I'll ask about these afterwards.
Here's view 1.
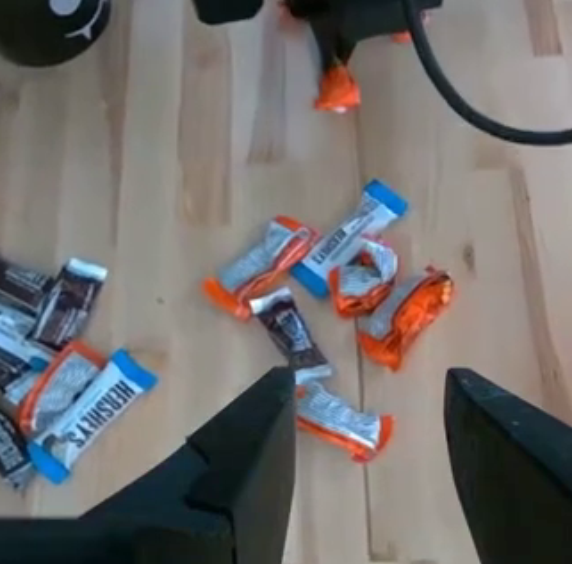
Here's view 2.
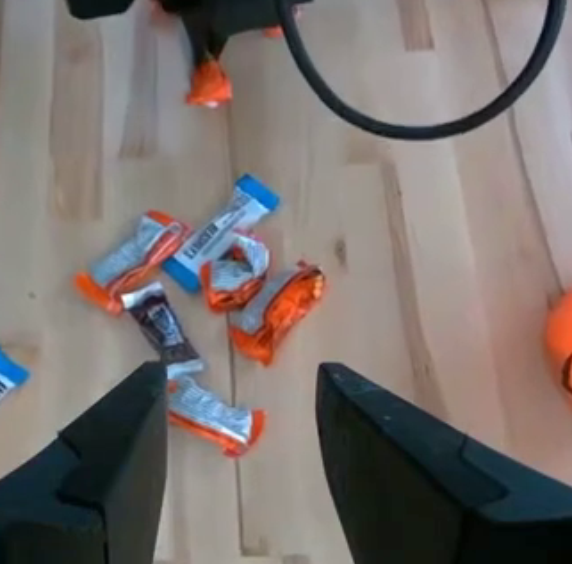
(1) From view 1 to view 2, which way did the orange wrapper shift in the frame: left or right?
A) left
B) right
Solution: A) left
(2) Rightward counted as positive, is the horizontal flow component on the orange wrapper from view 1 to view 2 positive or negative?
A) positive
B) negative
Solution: B) negative
